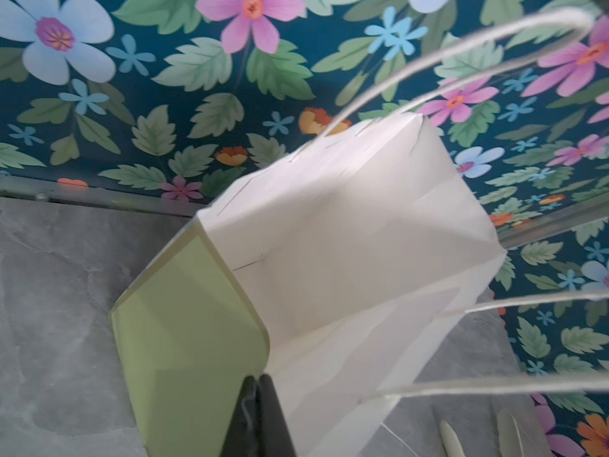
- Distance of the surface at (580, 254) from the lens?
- ~65.9 cm.
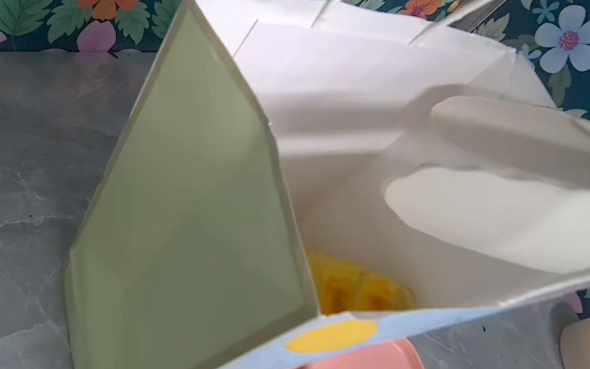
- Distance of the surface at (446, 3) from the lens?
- ~76.2 cm.
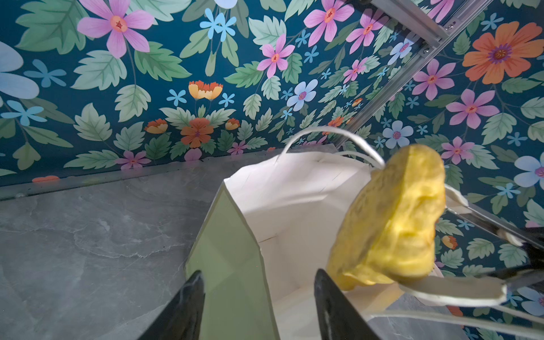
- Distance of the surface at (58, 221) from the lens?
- ~29.9 cm.
